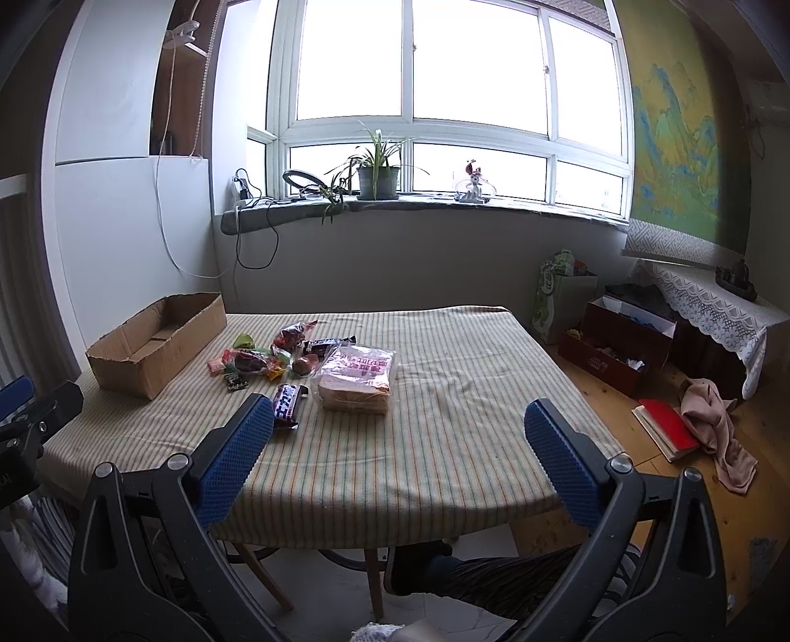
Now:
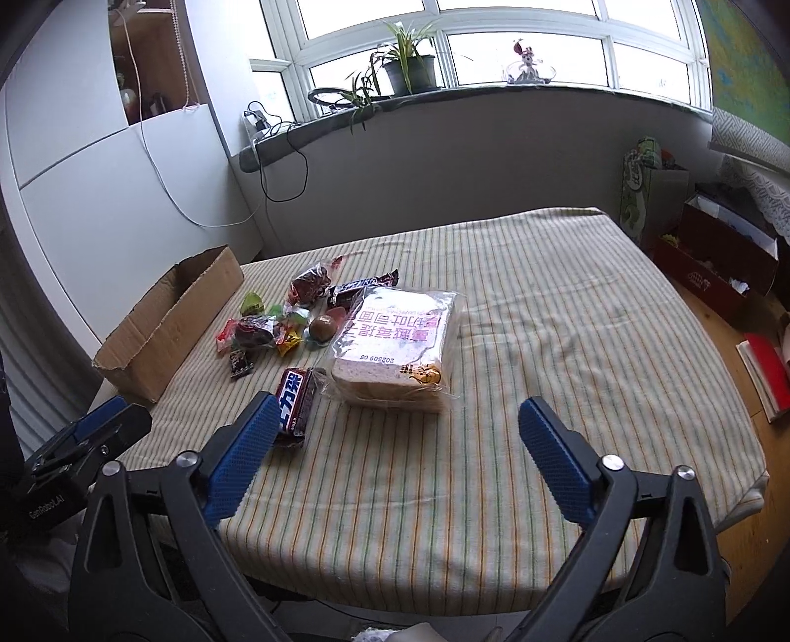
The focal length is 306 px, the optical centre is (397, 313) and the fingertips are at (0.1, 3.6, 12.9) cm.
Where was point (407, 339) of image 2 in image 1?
[368, 370]
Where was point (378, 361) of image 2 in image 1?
[351, 379]
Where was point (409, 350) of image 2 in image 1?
[369, 375]
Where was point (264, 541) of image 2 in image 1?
[268, 488]
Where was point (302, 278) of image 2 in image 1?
[288, 330]
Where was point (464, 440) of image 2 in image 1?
[401, 429]
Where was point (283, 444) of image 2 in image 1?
[282, 427]
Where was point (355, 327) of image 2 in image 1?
[334, 361]
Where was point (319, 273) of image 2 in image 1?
[299, 330]
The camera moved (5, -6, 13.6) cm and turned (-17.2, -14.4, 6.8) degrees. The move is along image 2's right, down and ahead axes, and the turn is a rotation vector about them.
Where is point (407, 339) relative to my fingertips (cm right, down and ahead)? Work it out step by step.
Same point in image 1: (368, 370)
Lens distortion: small
Corrected for the turn = (368, 370) rotated by (17.2, 14.4, -6.8) degrees = (447, 276)
Shift in y = 276 - 339 = -63 px
Pixels from centre = 276 - 313 = -37 px
Depth = (focal length × move down - pixels from centre × move ahead) / shift = (306 × (-6) - (-37) × 13.6) / (-63) = (-1836 - (-503.2)) / (-63) = -1332.8 / (-63) = 21.2 cm
Right of the camera = (x - centre x) × depth / focal length = (407 - 397) × 21.2 / 306 = 0.7 cm
Down from the camera = (y - centre y) × depth / focal length = (339 - 313) × 21.2 / 306 = 1.8 cm
Offset = (right, down, depth) - fingertips = (0.7, 1.8, 21.2) - (0.1, 3.6, 12.9) = (0.6, -1.8, 8.3) cm
Between the fingers? no
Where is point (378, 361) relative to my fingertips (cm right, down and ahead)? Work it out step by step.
Same point in image 1: (351, 379)
Lens distortion: small
Corrected for the turn = (351, 379) rotated by (17.2, 14.4, -6.8) degrees = (431, 286)
Shift in y = 286 - 361 = -75 px
Pixels from centre = 286 - 313 = -27 px
Depth = (focal length × move down - pixels from centre × move ahead) / shift = (306 × (-6) - (-27) × 13.6) / (-75) = (-1836 - (-367.2)) / (-75) = -1468.8 / (-75) = 19.6 cm
Right of the camera = (x - centre x) × depth / focal length = (378 - 397) × 19.6 / 306 = -1.2 cm
Down from the camera = (y - centre y) × depth / focal length = (361 - 313) × 19.6 / 306 = 3.1 cm
Offset = (right, down, depth) - fingertips = (-1.2, 3.1, 19.6) - (0.1, 3.6, 12.9) = (-1.3, -0.5, 6.7) cm
Between the fingers? no
